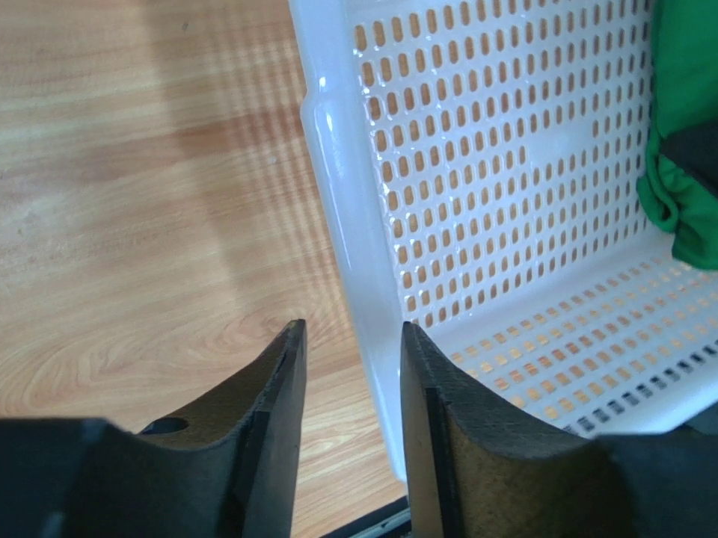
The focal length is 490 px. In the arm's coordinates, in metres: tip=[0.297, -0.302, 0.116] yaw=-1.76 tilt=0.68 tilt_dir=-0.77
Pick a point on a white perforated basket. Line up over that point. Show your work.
White perforated basket: pixel (475, 110)
Where the gripper would land: (269, 248)
Offset right in the picture ≈ 0.107 m
Offset up in the picture ≈ 0.066 m
Picture right, in the arm's axes = (cos(yaw), sin(yaw)) = (cos(-1.76), sin(-1.76)) = (-0.188, -0.982)
Picture up, in the arm's axes = (-sin(yaw), cos(yaw)) = (0.982, -0.188)
Move = offset right × picture right + offset up × picture up = 0.107 × (-0.188, -0.982) + 0.066 × (0.982, -0.188) = (0.045, -0.117) m
Goal = tip + move = (0.297, -0.302) + (0.045, -0.117) = (0.342, -0.419) m
Length of the move = √(0.045² + (-0.117)²) = 0.125 m
Already lined up (within 0.02 m)? 0.125 ≥ 0.02, so no
